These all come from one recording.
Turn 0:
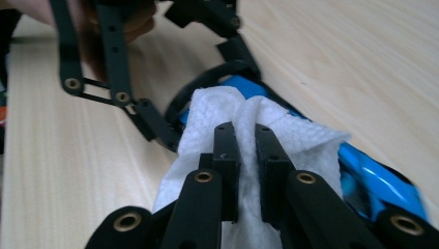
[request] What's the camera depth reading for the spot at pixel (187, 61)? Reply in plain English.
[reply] Estimated at 202 millimetres.
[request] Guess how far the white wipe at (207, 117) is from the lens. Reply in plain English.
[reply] About 90 millimetres.
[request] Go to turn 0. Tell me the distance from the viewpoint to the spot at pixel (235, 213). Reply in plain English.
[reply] 74 millimetres.
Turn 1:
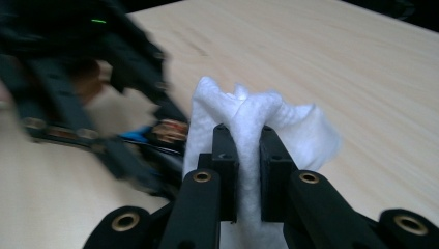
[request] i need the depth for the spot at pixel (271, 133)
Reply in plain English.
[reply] Approximately 93 millimetres.
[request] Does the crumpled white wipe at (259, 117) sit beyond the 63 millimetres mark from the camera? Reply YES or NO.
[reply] YES.
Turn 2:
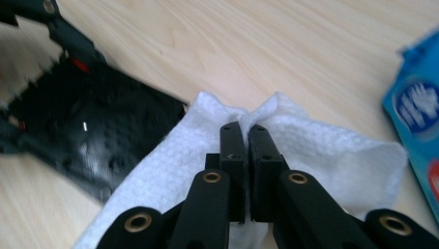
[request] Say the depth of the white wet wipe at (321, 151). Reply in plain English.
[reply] Estimated at 100 millimetres.
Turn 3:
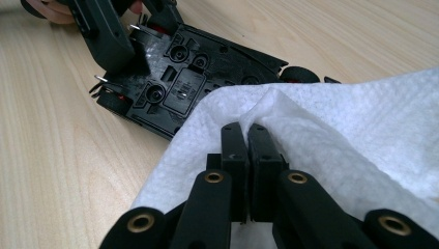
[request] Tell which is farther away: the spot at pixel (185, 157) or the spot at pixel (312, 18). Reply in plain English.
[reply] The spot at pixel (312, 18) is farther.
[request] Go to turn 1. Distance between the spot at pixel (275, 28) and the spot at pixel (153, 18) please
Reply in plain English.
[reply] It's about 210 millimetres.
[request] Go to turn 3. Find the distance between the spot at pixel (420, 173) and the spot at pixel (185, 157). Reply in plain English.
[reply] Close to 114 millimetres.
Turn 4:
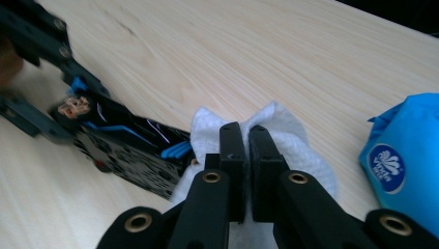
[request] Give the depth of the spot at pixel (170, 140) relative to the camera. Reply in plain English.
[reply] I'd estimate 129 millimetres.
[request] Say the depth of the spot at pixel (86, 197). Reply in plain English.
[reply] Roughly 166 millimetres from the viewpoint.
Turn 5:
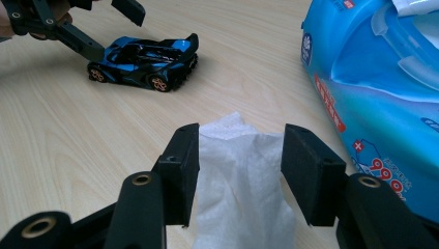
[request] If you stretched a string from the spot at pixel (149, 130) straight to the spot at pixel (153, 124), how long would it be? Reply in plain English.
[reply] Roughly 8 millimetres.
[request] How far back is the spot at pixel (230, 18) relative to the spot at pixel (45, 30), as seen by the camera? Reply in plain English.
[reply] Around 132 millimetres deeper.
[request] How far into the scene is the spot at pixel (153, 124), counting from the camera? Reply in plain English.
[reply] It's roughly 216 millimetres from the lens.
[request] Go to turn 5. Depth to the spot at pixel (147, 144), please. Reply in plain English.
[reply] Looks like 200 millimetres.
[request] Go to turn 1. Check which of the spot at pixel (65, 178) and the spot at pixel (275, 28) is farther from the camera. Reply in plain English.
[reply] I think the spot at pixel (275, 28).
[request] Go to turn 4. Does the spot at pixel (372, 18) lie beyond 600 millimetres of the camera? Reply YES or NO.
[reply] NO.
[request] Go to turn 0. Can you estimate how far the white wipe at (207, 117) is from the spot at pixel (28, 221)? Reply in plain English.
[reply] Close to 132 millimetres.
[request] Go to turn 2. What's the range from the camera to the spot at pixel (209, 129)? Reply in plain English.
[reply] About 96 millimetres from the camera.
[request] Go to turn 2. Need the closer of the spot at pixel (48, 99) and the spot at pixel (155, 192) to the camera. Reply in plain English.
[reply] The spot at pixel (155, 192) is closer.
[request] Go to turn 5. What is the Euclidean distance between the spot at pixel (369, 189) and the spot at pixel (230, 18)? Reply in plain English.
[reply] I'd say 329 millimetres.
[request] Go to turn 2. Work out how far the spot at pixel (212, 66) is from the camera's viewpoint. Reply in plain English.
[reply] 186 millimetres from the camera.
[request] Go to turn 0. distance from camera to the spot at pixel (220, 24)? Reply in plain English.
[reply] Estimated at 147 millimetres.
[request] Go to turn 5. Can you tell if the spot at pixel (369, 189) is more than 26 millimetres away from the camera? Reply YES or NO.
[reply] YES.
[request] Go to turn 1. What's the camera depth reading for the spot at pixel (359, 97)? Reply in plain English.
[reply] The depth is 250 millimetres.
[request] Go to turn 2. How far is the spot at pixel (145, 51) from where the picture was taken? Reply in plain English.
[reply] Its depth is about 197 millimetres.
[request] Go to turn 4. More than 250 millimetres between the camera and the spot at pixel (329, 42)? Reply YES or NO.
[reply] YES.
